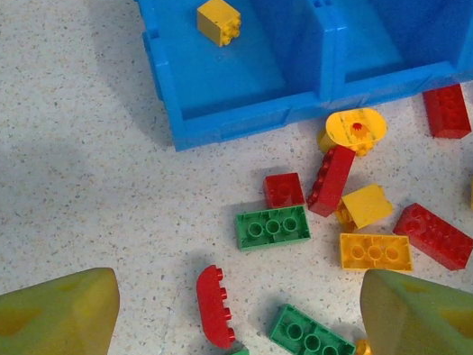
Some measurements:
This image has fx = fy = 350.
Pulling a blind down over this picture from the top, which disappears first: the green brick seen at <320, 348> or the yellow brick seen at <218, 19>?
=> the yellow brick
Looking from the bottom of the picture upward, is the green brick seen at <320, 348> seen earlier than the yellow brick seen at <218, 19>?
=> yes
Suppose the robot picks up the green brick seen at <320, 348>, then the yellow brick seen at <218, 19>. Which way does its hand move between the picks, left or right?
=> left
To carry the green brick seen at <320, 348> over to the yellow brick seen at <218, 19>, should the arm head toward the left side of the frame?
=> yes
